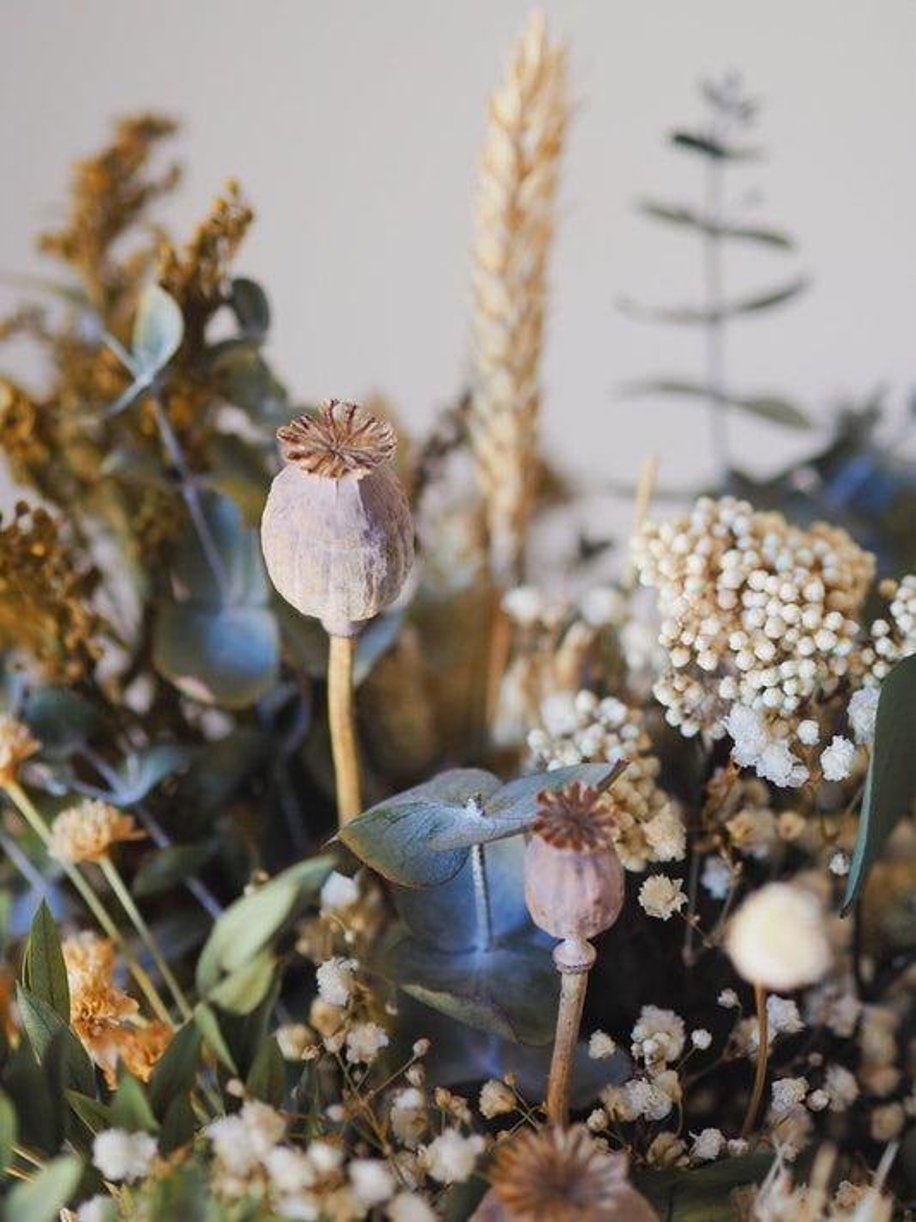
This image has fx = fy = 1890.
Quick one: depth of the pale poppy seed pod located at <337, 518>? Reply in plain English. Somewhere near 0.300 m.
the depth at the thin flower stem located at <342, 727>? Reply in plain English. I'd estimate 0.349 m.
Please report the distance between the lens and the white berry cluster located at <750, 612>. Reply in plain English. 0.335 m from the camera.
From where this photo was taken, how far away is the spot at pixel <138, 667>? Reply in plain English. That's 0.423 m.
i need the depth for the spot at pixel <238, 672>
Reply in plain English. I'd say 0.387 m.
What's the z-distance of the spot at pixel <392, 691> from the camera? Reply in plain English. That's 0.444 m.
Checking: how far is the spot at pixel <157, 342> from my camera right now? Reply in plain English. Maybe 0.377 m.
